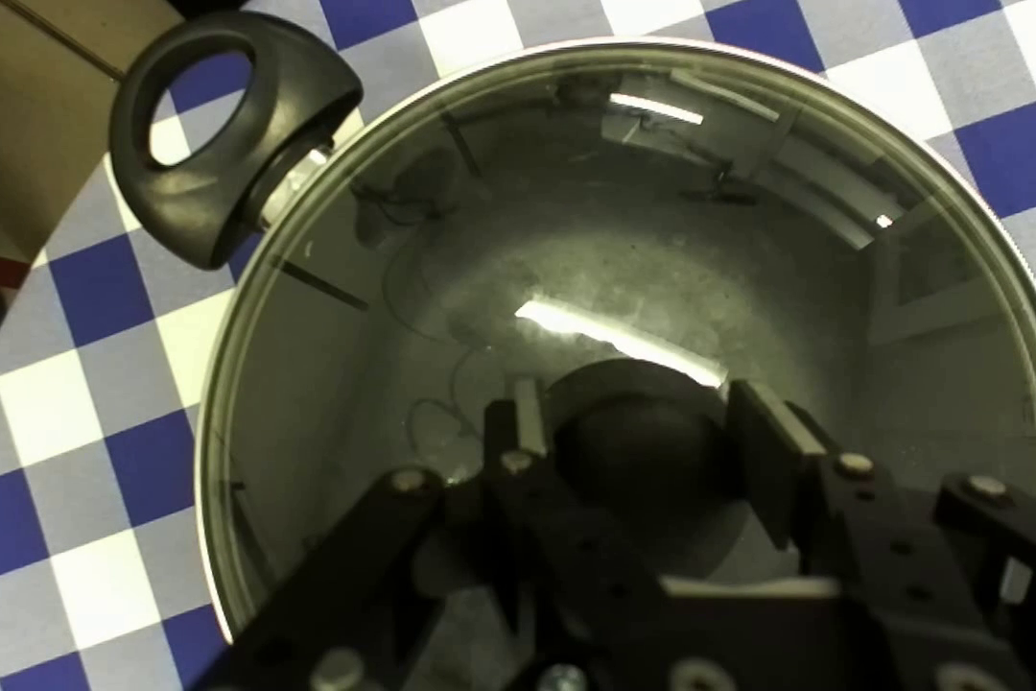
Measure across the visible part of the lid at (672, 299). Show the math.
Real size ≈ 23.3 cm
Endpoints: (214, 364), (1014, 251)
Size in the image = √((1014 - 214)² + (364 - 251)²) = 808 px
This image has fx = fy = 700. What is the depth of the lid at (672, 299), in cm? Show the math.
Depth = focal length · real size / size in the image = 700 · 23.3 / 808 = 20.2 cm
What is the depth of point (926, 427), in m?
0.209
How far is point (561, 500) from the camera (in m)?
0.114
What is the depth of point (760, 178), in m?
0.218
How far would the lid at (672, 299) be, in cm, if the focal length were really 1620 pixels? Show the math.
Depth = focal length · real size / size in the image = 1620 · 23.3 / 808 = 46.7 cm
